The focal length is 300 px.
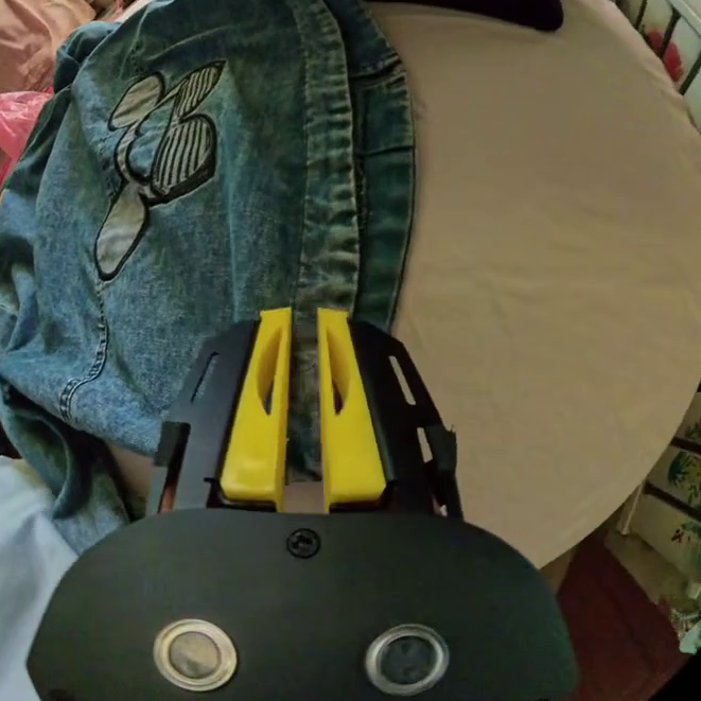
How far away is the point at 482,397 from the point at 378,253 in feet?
0.39

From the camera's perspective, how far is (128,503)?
231mm

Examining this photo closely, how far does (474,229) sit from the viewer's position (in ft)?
0.63

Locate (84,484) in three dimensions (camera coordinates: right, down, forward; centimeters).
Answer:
(-27.4, 15.6, 21.6)

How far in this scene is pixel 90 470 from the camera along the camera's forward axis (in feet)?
0.74

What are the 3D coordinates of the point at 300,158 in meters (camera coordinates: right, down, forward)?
(-0.035, -0.150, 0.199)

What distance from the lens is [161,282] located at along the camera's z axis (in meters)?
0.21

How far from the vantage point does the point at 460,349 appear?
0.19 meters

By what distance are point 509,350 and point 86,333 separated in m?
0.38

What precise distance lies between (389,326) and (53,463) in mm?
395

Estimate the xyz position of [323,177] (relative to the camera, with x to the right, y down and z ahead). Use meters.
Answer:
(-0.016, -0.128, 0.196)

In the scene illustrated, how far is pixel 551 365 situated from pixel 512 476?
0.261 feet

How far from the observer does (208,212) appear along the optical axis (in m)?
0.21

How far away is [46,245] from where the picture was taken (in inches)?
9.24

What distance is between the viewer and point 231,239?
0.20 metres

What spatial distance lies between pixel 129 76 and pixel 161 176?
0.795 feet

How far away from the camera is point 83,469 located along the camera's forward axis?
219 mm
